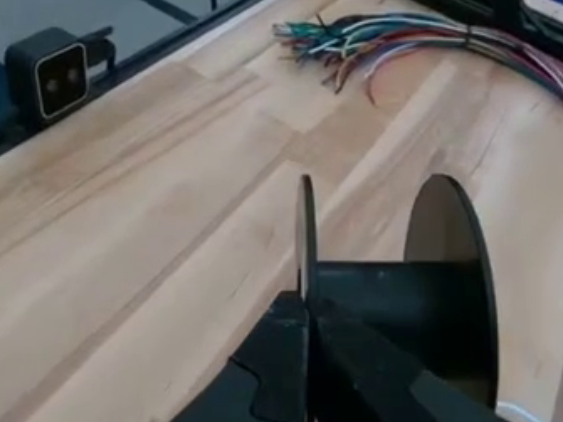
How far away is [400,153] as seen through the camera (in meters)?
0.438

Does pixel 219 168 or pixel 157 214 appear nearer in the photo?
pixel 157 214

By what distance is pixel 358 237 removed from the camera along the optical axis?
36.6 centimetres

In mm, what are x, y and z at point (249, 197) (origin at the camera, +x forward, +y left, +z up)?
(368, 22, 9)

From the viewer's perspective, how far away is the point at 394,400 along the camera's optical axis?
0.065 meters

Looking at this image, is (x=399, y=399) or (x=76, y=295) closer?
(x=399, y=399)

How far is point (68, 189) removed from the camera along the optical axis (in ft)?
1.102

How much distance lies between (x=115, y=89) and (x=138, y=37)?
1462 mm

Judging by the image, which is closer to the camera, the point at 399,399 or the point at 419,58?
the point at 399,399

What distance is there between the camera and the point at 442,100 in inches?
19.94

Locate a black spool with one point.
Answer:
[447,256]

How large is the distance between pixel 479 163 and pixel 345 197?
13.6 cm

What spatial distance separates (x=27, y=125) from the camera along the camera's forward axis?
35.7 cm

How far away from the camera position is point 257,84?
45.8 cm

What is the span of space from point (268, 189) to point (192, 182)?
52 millimetres

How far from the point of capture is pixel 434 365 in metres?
0.117

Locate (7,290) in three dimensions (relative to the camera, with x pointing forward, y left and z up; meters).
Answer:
(0.281, 0.145, -0.042)

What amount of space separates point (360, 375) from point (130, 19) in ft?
6.467
